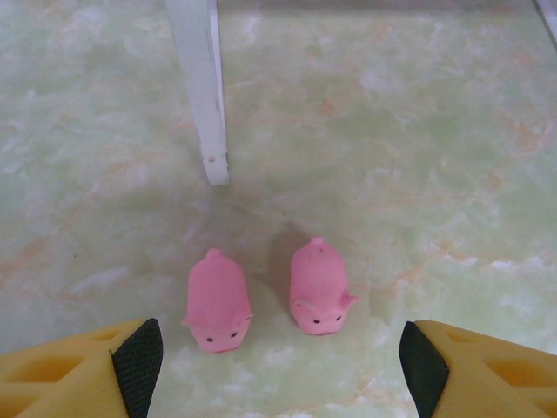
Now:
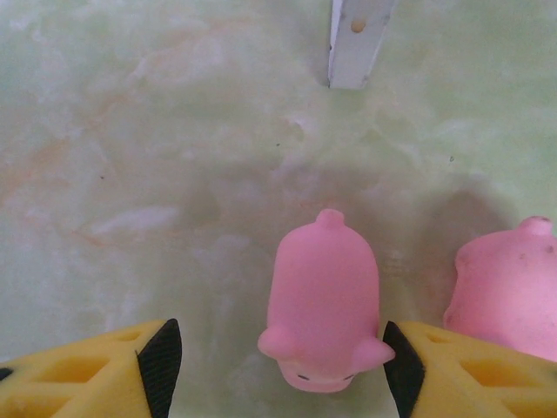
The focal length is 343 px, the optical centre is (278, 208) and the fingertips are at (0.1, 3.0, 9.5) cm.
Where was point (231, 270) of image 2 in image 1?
[164, 298]
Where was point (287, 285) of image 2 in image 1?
[194, 292]
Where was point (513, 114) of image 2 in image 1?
[311, 186]
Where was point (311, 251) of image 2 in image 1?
[204, 272]
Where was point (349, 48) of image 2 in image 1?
[212, 167]
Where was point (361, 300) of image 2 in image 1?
[234, 292]
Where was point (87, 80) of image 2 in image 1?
[59, 199]
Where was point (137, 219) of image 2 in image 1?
[101, 278]
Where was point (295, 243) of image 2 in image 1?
[196, 270]
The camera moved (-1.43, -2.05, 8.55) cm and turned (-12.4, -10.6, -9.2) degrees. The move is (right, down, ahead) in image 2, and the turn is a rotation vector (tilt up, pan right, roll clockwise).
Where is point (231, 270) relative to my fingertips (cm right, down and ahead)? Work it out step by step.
Same point in image 1: (164, 298)
Lens distortion: small
Corrected for the turn = (164, 298) rotated by (12.4, 10.6, 9.2) degrees = (227, 207)
Disparity in y = 207 - 270 = -63 px
Pixels from centre = 207 - 208 = -1 px
Depth = (focal length * move down - pixels from centre * move ahead) / disparity = (343 * (-2.05) - (-1) * 8.55) / (-63) = (-703.15 - (-8.55)) / (-63) = -694.6 / (-63) = 11.0 cm
Right of the camera = (x - centre x) * depth / focal length = (231 - 278) * 11.0 / 343 = -1.5 cm
Down from the camera = (y - centre y) * depth / focal length = (270 - 208) * 11.0 / 343 = 2.0 cm
Offset = (right, down, depth) - fingertips = (-1.5, 2.0, 11.0) - (0.1, 3.0, 9.5) = (-1.6, -1.0, 1.5) cm
Between the fingers? no
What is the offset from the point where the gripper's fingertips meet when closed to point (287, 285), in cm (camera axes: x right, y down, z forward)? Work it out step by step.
Same point in image 1: (194, 292)
Lens distortion: small
Corrected for the turn = (194, 292) rotated by (12.4, 10.6, 9.2) degrees = (254, 206)
Disparity in y = 206 - 285 = -79 px
Pixels from centre = 206 - 208 = -2 px
Depth = (focal length * move down - pixels from centre * move ahead) / disparity = (343 * (-2.05) - (-2) * 8.55) / (-79) = (-703.15 - (-17.1)) / (-79) = -686.05 / (-79) = 8.7 cm
Right of the camera = (x - centre x) * depth / focal length = (287 - 278) * 8.7 / 343 = 0.2 cm
Down from the camera = (y - centre y) * depth / focal length = (285 - 208) * 8.7 / 343 = 2.0 cm
Offset = (right, down, depth) - fingertips = (0.2, 2.0, 8.7) - (0.1, 3.0, 9.5) = (0.1, -1.0, -0.8) cm
Between the fingers? maybe
